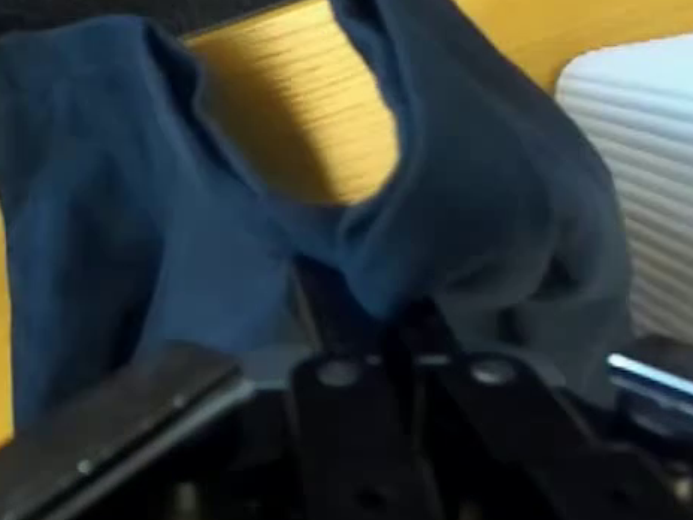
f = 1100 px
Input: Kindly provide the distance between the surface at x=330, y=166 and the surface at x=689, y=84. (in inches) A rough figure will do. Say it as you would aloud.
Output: Six inches.
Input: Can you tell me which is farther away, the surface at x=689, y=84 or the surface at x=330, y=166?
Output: The surface at x=330, y=166.
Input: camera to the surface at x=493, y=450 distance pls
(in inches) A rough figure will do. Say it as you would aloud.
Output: Five inches.
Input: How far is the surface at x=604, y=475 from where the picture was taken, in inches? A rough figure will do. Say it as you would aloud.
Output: Four inches.
